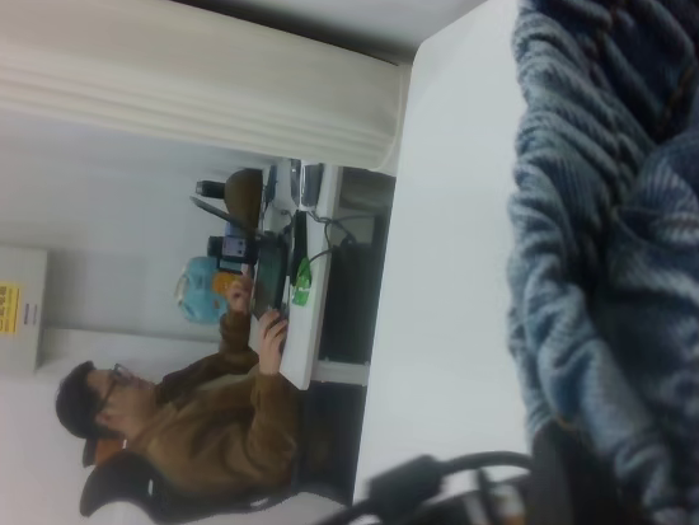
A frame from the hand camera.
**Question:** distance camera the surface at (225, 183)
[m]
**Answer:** 2.745m.

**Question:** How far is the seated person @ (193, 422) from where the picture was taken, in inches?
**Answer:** 74.9in.

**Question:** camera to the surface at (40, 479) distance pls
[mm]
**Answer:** 2558mm.

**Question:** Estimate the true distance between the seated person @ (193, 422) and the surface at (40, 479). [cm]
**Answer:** 97.7cm.

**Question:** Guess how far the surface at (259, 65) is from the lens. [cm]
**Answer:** 89.8cm.

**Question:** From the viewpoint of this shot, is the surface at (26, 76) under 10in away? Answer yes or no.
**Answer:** No.

